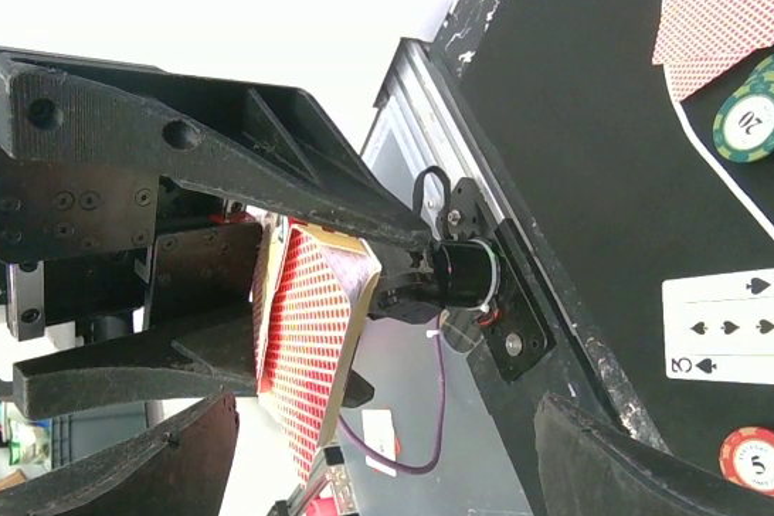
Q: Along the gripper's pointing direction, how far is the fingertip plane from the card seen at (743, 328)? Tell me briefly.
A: The card seen at (743, 328) is 12.5 cm ahead.
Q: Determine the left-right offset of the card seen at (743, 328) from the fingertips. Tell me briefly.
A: Around 20.5 cm right.
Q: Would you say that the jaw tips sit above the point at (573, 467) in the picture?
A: Yes.
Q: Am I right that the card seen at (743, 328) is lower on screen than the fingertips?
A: No.
